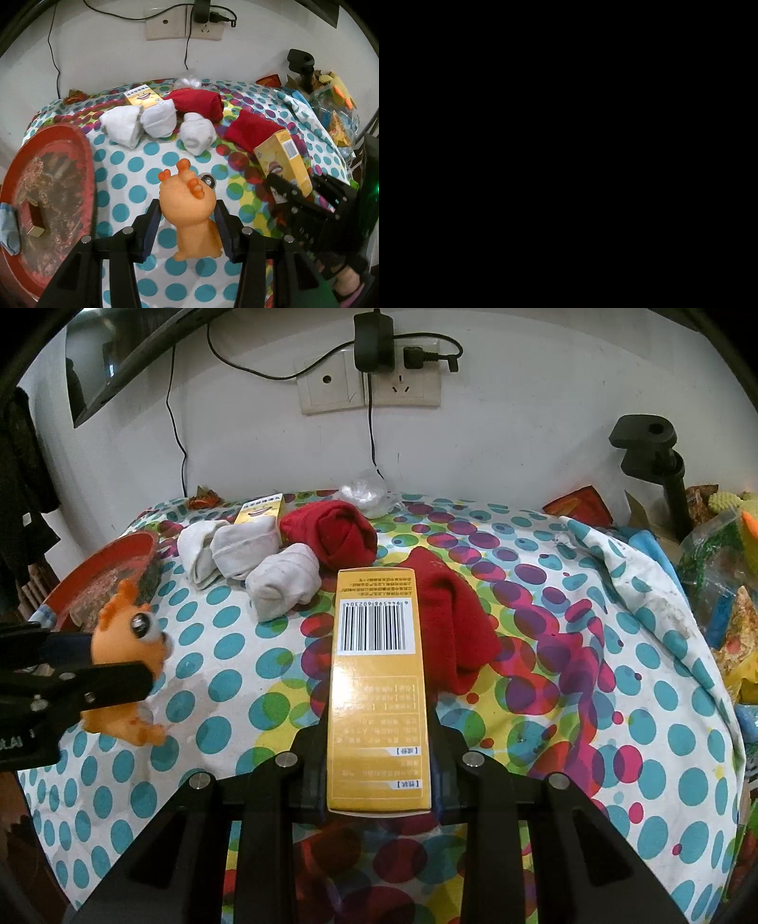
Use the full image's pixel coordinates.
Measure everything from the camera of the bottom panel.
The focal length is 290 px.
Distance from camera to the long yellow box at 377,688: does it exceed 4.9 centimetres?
Yep
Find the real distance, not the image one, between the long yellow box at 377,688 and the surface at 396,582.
4.0 centimetres
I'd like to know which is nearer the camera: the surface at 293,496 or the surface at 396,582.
The surface at 396,582
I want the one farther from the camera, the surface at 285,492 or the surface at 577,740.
The surface at 285,492
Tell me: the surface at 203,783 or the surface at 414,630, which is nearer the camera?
The surface at 203,783
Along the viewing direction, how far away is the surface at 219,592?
23.0 centimetres
